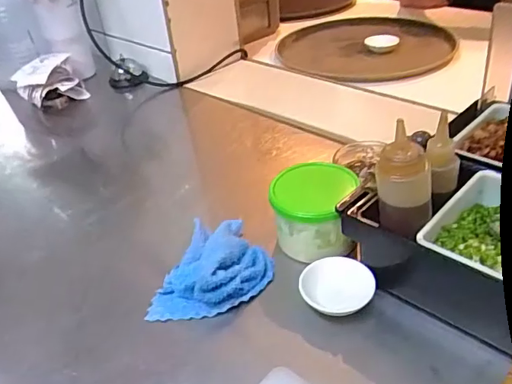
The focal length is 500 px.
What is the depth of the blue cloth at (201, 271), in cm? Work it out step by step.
Edges: (144, 319), (272, 259)
True size ~ 15.2 cm
Apparent size = sqrt((272 - 144)**2 + (319 - 259)**2) = 141 px
Distance from the camera = focal length * true size / apparent size = 500 * 15.2 / 141 = 53.9 cm
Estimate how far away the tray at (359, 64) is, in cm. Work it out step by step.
Edges: (275, 49), (457, 49)
True size ~ 40.0 cm
Apparent size = 457 - 275 = 182 px
Distance from the camera = focal length * true size / apparent size = 500 * 40.0 / 182 = 109.9 cm
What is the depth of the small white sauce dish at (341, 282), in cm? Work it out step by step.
Edges: (298, 286), (376, 286)
True size ~ 7.9 cm
Apparent size = 376 - 298 = 78 px
Distance from the camera = focal length * true size / apparent size = 500 * 7.9 / 78 = 50.6 cm
